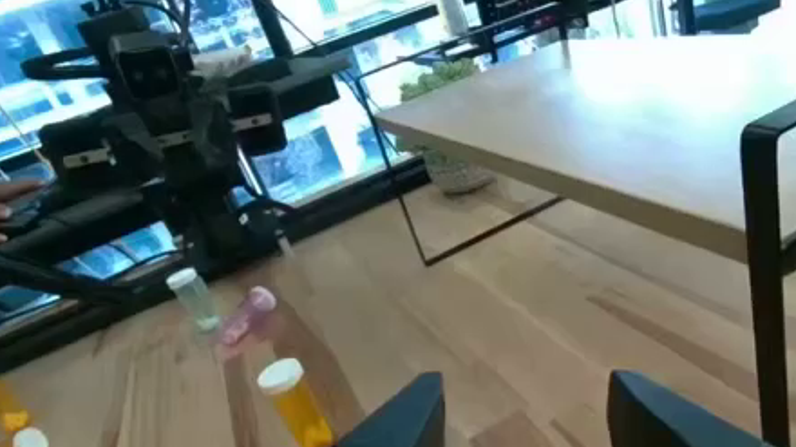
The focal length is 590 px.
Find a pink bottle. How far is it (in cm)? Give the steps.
Position in the image: (257, 304)
Edge pixels: (219, 342), (269, 292)
Size in the image = √((269 − 219)² + (342 − 292)²) = 71 px
Real size ≈ 6.5 cm
Distance from the camera = focal length × real size ÷ size in the image = 590 × 6.5 ÷ 71 = 54.0 cm
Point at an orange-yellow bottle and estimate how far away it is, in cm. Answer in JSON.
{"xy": [281, 380], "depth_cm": 34.3}
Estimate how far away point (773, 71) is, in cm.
28.6
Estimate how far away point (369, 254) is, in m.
0.620
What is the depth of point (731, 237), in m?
0.174
